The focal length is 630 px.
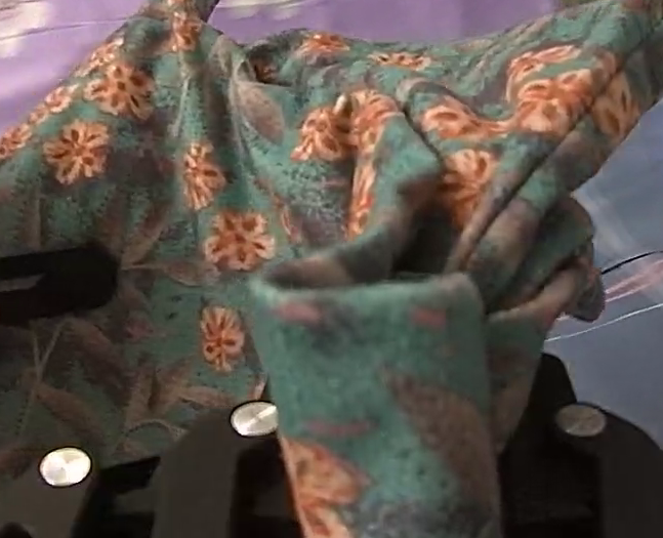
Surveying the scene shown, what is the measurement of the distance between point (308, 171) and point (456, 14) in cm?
107.6

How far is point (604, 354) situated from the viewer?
429 millimetres

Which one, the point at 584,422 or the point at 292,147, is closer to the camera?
the point at 584,422

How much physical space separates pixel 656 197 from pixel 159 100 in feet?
1.918

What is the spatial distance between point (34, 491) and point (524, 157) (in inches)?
3.60

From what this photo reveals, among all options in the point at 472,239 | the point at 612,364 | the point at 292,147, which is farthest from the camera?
the point at 612,364

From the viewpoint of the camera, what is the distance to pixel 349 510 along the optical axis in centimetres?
7.8

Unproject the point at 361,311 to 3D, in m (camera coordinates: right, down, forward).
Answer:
(0.003, 0.005, 0.073)

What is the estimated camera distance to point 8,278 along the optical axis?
13.8 cm

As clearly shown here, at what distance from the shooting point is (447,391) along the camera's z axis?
0.244 ft

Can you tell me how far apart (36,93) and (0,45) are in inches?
6.28

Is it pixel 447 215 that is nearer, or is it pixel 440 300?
pixel 440 300

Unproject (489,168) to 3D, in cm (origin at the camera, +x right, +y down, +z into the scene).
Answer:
(2.5, -1.6, 9.8)

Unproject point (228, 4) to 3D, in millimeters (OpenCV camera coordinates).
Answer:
(-205, -488, 1103)

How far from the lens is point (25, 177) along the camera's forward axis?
15.4cm

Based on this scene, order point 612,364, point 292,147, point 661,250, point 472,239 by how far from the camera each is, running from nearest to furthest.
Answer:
point 472,239
point 292,147
point 612,364
point 661,250

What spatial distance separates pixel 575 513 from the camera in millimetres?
77

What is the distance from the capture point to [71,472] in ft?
0.269

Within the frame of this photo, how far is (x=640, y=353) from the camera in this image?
0.417 metres

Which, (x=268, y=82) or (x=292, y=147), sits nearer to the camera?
(x=292, y=147)

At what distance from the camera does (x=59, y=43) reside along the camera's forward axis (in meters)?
1.117

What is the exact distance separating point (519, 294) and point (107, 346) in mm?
111

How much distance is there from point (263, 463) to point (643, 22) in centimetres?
11.2
